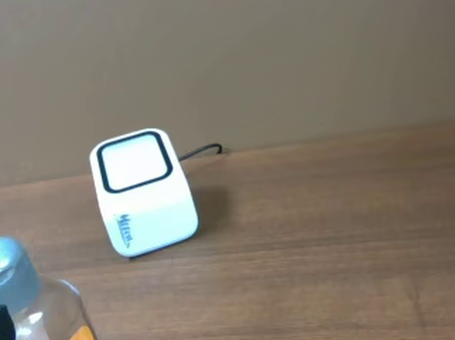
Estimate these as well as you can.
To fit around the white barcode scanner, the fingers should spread 8.8 centimetres.
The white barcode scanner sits 44.7 centimetres from the camera.
